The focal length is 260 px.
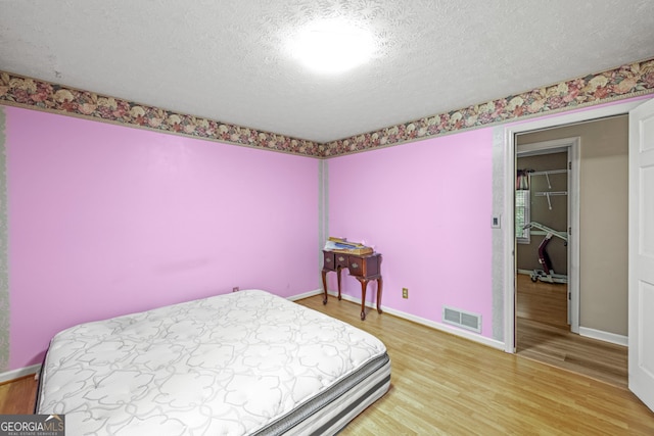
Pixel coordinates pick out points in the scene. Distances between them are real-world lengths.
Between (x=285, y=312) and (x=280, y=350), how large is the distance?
2.05ft

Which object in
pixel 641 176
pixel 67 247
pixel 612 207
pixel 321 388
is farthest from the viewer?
pixel 612 207

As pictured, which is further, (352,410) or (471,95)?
(471,95)

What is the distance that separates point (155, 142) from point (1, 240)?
1.36 m

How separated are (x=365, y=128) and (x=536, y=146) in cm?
209

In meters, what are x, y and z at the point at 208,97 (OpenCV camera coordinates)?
(-1.07, -1.09, 2.40)

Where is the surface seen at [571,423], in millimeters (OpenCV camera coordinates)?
(1495, 1255, 1618)

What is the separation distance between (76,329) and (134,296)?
567 millimetres

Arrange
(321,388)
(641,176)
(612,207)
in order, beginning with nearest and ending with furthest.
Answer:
1. (321,388)
2. (641,176)
3. (612,207)

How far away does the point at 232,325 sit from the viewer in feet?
6.85

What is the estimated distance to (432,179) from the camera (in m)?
2.97

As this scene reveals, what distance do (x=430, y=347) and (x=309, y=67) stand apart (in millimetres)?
2668

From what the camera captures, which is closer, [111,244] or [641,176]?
[641,176]

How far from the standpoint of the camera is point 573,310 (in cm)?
285

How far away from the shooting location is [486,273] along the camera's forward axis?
2611 mm

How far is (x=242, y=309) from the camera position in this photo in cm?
242

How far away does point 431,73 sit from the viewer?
1966 millimetres

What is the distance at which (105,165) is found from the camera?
2.38 metres

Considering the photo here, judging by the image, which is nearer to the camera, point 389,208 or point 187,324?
point 187,324

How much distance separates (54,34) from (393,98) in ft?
7.77

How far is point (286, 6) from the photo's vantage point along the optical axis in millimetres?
1312

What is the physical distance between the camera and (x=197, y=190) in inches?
116

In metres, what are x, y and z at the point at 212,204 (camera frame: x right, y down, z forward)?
(-1.32, -0.15, 3.05)
